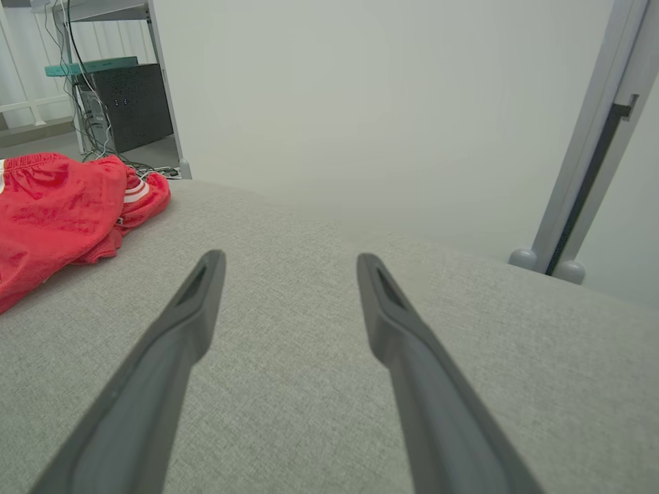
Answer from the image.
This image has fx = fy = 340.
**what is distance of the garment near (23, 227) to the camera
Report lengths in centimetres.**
roughly 29.2 centimetres

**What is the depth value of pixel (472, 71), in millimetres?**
roughly 537 millimetres

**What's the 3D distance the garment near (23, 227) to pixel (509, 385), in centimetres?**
roughly 43.0 centimetres

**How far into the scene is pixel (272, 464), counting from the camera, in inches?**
roughly 6.9 inches

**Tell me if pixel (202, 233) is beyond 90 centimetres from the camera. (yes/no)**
no

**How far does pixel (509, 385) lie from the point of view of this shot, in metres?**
roughly 0.225 metres

